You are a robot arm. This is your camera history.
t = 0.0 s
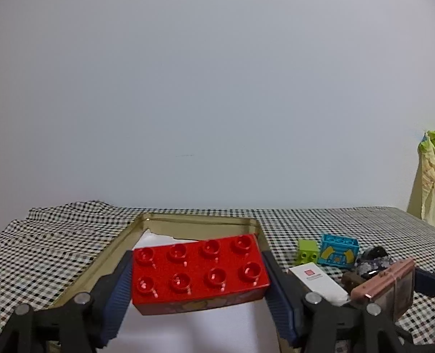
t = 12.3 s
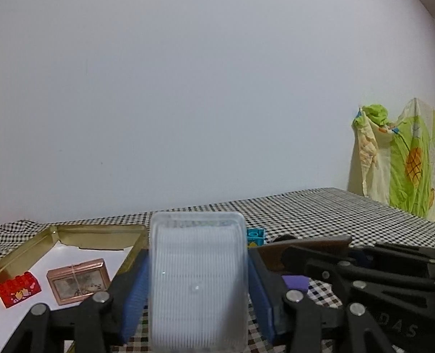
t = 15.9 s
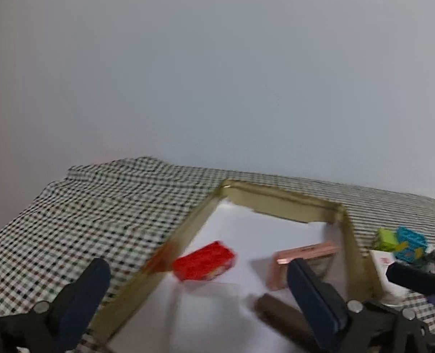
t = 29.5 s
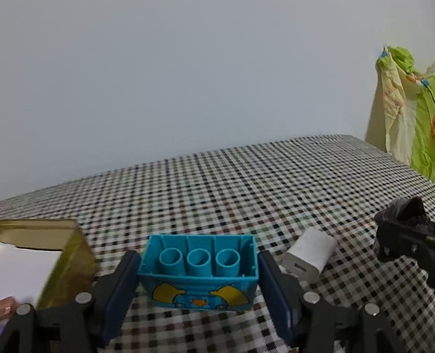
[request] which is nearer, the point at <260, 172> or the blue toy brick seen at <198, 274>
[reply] The blue toy brick seen at <198, 274>
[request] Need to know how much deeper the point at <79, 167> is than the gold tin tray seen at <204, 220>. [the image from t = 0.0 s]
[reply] 159 millimeters
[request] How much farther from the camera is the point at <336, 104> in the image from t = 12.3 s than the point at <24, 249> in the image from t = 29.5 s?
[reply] 438 millimeters
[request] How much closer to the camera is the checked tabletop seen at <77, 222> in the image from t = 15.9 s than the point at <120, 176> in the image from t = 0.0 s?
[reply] 235 millimeters
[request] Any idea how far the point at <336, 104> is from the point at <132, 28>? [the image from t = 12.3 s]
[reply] 609 millimeters
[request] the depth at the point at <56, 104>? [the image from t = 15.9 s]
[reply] 444 millimeters
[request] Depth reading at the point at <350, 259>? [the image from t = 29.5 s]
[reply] 168 millimeters
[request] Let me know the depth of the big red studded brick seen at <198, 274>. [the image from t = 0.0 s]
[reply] 85 millimeters
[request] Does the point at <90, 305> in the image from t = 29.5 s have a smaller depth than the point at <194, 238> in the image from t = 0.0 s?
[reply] Yes
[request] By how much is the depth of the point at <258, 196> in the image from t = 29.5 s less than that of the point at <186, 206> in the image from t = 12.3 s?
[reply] 255 millimeters
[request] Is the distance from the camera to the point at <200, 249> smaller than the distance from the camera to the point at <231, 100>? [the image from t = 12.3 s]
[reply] Yes
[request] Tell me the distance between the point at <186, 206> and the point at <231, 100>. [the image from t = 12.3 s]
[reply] 277 millimeters
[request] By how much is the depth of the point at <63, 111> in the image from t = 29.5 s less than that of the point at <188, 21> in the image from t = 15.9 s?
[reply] 77 millimeters
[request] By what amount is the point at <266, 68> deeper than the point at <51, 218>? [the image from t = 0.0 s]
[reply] 94 millimeters
